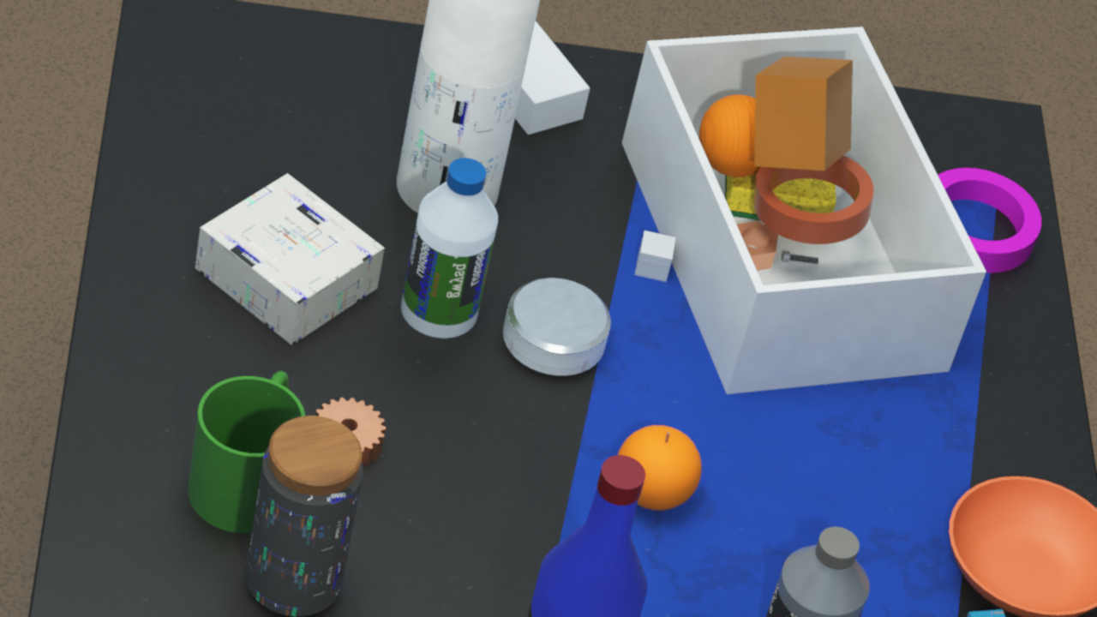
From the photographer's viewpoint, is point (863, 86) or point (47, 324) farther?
point (47, 324)

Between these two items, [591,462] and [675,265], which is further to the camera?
[675,265]

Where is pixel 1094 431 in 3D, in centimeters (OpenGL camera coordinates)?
(61.2, -13.8, -358.7)

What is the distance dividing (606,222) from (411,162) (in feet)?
0.592

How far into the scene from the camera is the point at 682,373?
2.632m

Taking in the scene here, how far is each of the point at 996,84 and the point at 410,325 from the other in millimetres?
1546

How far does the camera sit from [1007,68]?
400.7cm

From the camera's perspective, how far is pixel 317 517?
7.554 feet

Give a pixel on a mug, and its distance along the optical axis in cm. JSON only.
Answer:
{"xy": [236, 446], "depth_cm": 248.2}

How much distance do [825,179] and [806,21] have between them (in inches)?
50.73

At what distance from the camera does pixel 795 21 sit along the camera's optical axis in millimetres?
4001

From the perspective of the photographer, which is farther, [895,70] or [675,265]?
[895,70]

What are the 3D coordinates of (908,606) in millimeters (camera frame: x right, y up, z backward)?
(280, -232, -2496)

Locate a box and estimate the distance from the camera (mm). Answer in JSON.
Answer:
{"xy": [289, 258], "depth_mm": 2580}

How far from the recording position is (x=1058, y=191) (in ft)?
12.665

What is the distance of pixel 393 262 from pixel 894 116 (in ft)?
1.463

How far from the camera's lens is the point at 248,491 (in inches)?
94.60

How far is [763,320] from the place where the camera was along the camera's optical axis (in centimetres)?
256.6

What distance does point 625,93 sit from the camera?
9.391ft
